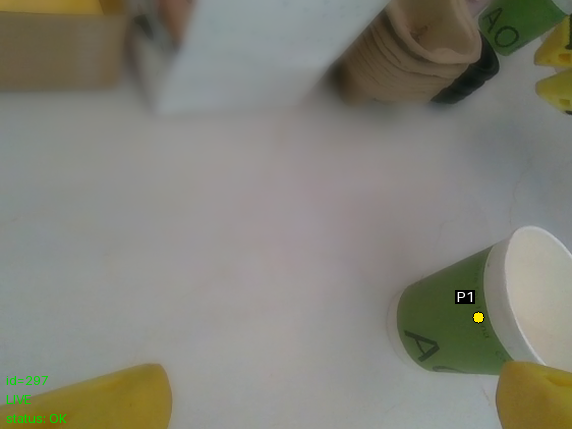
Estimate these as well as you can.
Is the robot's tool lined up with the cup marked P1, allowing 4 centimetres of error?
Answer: nope
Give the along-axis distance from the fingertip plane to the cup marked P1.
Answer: approximately 10.5 centimetres
